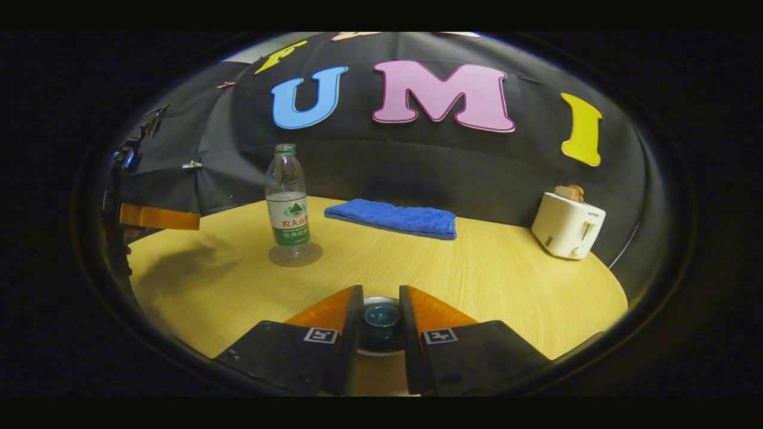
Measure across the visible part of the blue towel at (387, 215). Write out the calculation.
Physical size ≈ 32.6 cm
Edge pixels: (328, 207), (454, 226)
Size in the image = sqrt((454 - 328)^2 + (226 - 207)^2) = 127 px
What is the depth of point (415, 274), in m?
0.272
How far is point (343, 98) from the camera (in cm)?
46.9
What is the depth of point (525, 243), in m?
0.381
